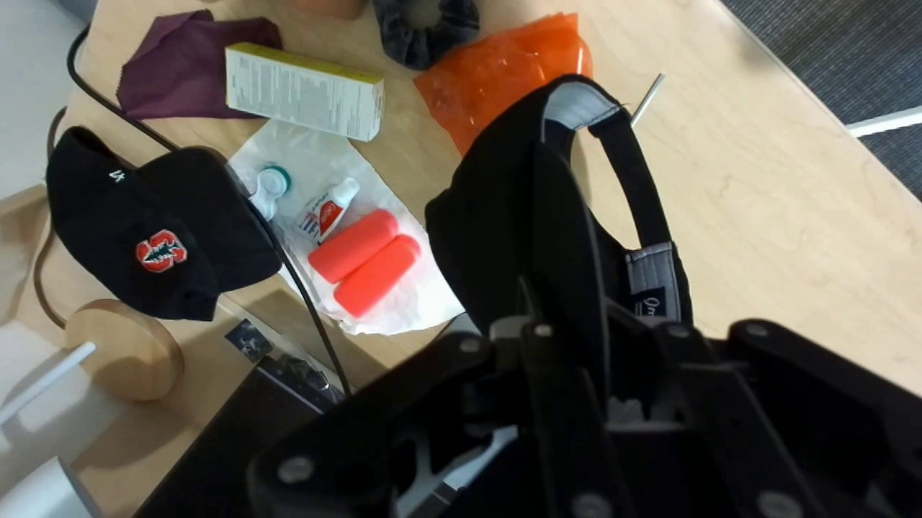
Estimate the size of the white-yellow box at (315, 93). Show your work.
True size ≈ 13.6 cm
Edge pixels: (226, 71), (382, 111)
Apparent size = √((382 − 226)² + (111 − 71)²) = 161 px
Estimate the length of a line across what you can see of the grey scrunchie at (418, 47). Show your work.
True size ≈ 7.7 cm
Edge pixels: (381, 35), (476, 35)
Apparent size = 476 − 381 = 95 px
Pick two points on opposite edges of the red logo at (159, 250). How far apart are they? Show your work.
True size ≈ 3.5 cm
Edge pixels: (152, 237), (170, 268)
Apparent size = √((170 − 152)² + (268 − 237)²) = 36 px
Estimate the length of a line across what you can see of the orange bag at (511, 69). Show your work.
True size ≈ 13.9 cm
Edge pixels: (433, 117), (577, 30)
Apparent size = √((577 − 433)² + (117 − 30)²) = 168 px
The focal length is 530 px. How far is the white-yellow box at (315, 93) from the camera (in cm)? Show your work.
Distance from the camera = focal length × true size / apparent size = 530 × 13.6 / 161 = 44.8 cm
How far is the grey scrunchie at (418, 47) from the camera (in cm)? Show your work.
Distance from the camera = focal length × true size / apparent size = 530 × 7.7 / 95 = 43.0 cm
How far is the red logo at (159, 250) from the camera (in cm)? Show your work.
Distance from the camera = focal length × true size / apparent size = 530 × 3.5 / 36 = 51.5 cm
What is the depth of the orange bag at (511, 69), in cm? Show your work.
Distance from the camera = focal length × true size / apparent size = 530 × 13.9 / 168 = 43.9 cm
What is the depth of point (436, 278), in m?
0.557
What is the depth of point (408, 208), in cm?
52.7
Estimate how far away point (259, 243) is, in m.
0.534
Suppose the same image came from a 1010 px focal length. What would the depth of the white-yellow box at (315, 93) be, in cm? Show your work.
Distance from the camera = focal length × true size / apparent size = 1010 × 13.6 / 161 = 85.3 cm
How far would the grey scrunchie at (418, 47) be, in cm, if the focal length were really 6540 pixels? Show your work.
Distance from the camera = focal length × true size / apparent size = 6540 × 7.7 / 95 = 530.1 cm
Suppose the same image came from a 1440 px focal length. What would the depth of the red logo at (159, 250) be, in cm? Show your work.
Distance from the camera = focal length × true size / apparent size = 1440 × 3.5 / 36 = 140.0 cm
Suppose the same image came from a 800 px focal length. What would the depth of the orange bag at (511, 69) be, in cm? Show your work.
Distance from the camera = focal length × true size / apparent size = 800 × 13.9 / 168 = 66.2 cm
